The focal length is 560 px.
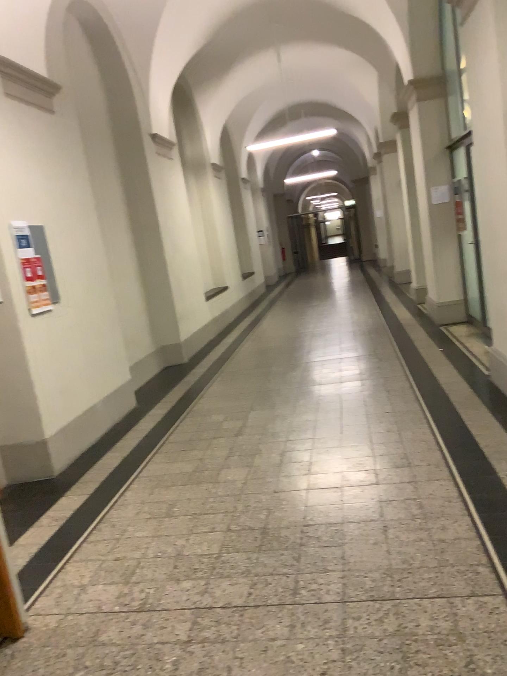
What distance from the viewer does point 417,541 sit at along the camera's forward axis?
2559mm

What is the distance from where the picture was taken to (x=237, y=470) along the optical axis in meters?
3.70

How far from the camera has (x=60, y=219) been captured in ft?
15.0

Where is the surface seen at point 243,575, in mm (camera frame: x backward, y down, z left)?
(-2512, 1099, 42)

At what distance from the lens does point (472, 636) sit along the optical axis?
1.95 metres

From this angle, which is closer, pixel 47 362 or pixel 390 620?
pixel 390 620

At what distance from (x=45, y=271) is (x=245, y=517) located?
2416 millimetres

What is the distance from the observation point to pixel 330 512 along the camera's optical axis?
9.71 ft

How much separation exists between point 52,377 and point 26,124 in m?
1.91

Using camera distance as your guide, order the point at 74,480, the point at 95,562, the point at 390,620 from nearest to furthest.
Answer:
1. the point at 390,620
2. the point at 95,562
3. the point at 74,480

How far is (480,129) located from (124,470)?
3.64 metres

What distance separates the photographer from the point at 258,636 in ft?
6.95

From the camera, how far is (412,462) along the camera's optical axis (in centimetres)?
339

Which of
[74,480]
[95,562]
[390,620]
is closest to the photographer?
[390,620]

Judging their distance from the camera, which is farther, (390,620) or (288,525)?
(288,525)

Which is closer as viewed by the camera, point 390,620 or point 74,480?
point 390,620

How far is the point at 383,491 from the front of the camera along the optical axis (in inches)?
122

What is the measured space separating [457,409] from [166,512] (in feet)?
6.77

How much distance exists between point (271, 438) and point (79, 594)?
1895mm

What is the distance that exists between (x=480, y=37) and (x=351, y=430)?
2881mm

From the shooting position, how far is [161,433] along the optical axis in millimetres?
4707

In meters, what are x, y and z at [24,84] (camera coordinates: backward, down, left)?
(-4.22, -1.85, 1.72)

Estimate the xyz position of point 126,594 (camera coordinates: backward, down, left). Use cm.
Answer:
(-251, 118, 56)
